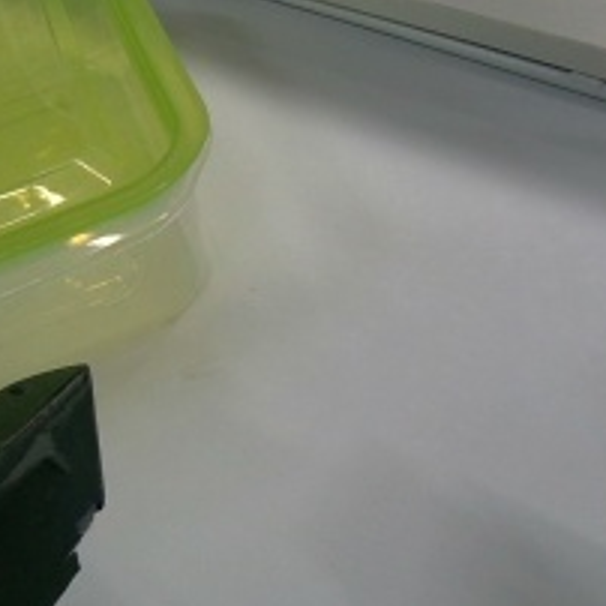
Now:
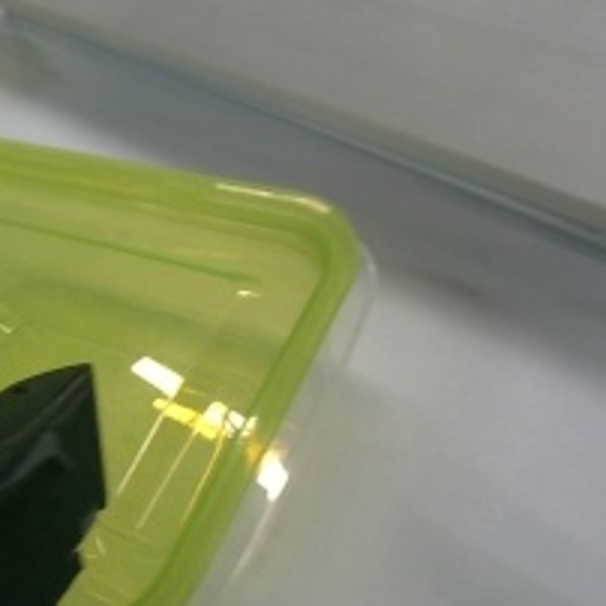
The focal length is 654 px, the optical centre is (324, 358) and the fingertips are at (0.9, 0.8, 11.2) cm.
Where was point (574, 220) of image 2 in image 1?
[543, 62]
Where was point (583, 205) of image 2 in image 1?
[553, 43]
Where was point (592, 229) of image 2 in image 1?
[561, 69]
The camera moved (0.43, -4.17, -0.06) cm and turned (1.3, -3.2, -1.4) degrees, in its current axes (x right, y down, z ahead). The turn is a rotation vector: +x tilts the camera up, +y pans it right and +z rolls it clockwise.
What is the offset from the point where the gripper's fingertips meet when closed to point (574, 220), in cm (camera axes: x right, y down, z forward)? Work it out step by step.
In image 1: (543, 62)
Lens distortion: small
Without the rotation = (543, 62) rotated by (-1.3, 3.2, 1.4) degrees = (589, 80)
Shift in y = 80 - 220 = -140 px
Pixels from centre = 80 - 358 = -278 px
Depth = (focal length × move down - pixels from centre × move ahead) / shift = (654 × (-4.17) - (-278) × (-0.06)) / (-140) = (-2727.18 - 16.68) / (-140) = -2743.86 / (-140) = 19.6 cm
Right of the camera = (x - centre x) × depth / focal length = (574 - 324) × 19.6 / 654 = 7.5 cm
Down from the camera = (y - centre y) × depth / focal length = (220 - 358) × 19.6 / 654 = -4.1 cm
Offset = (right, down, depth) - fingertips = (7.5, -4.1, 19.6) - (0.9, 0.8, 11.2) = (6.6, -4.9, 8.4) cm
Between the fingers? no
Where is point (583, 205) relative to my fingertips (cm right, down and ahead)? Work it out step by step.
In image 1: (553, 43)
Lens distortion: small
Without the rotation = (553, 43) rotated by (-1.3, 3.2, 1.4) degrees = (600, 61)
Shift in y = 61 - 205 = -144 px
Pixels from centre = 61 - 358 = -297 px
Depth = (focal length × move down - pixels from centre × move ahead) / shift = (654 × (-4.17) - (-297) × (-0.06)) / (-144) = (-2727.18 - 17.82) / (-144) = -2745 / (-144) = 19.1 cm
Right of the camera = (x - centre x) × depth / focal length = (583 - 324) × 19.1 / 654 = 7.6 cm
Down from the camera = (y - centre y) × depth / focal length = (205 - 358) × 19.1 / 654 = -4.5 cm
Offset = (right, down, depth) - fingertips = (7.6, -4.5, 19.1) - (0.9, 0.8, 11.2) = (6.7, -5.3, 7.9) cm
Between the fingers? no
